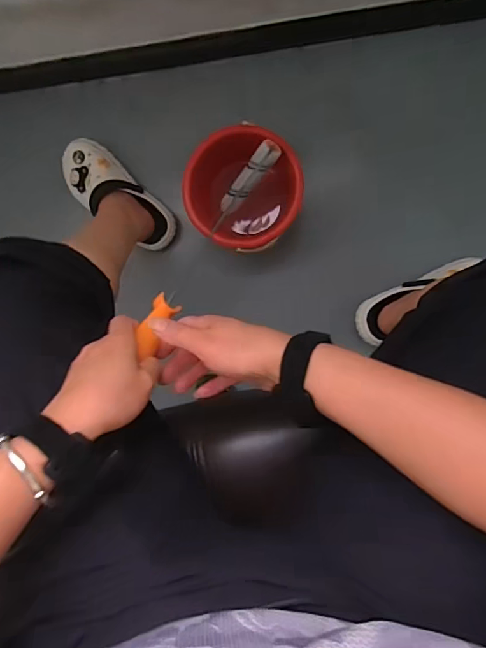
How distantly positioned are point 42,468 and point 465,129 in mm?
983

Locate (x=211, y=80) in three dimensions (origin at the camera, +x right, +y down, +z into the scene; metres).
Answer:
(-0.061, -0.464, 0.914)

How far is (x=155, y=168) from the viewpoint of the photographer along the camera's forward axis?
1014mm

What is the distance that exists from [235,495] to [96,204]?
56.3 centimetres

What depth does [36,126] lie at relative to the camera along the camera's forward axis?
3.331 ft

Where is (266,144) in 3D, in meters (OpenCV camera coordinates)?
(0.036, -0.272, 0.731)

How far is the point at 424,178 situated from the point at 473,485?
870 millimetres

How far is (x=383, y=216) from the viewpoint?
1.115 metres

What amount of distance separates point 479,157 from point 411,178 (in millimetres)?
144

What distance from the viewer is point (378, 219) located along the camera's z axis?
44.15 inches

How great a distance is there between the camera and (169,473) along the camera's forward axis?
1.655ft

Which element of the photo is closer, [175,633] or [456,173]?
[175,633]

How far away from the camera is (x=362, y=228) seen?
3.745 feet

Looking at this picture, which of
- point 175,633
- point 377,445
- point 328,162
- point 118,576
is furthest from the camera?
point 328,162

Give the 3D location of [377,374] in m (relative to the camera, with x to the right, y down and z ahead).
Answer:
(0.096, 0.036, 0.352)

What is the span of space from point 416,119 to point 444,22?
0.586 ft

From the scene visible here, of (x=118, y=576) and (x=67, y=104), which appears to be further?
(x=67, y=104)

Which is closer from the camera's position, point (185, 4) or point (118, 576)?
point (118, 576)

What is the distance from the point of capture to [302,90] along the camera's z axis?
0.922 meters

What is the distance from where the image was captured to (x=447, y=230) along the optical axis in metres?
1.035

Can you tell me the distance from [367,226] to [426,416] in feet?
2.861

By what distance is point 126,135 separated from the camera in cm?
98.1

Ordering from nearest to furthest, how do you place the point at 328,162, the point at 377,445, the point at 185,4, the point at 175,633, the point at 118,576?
the point at 175,633
the point at 377,445
the point at 118,576
the point at 185,4
the point at 328,162
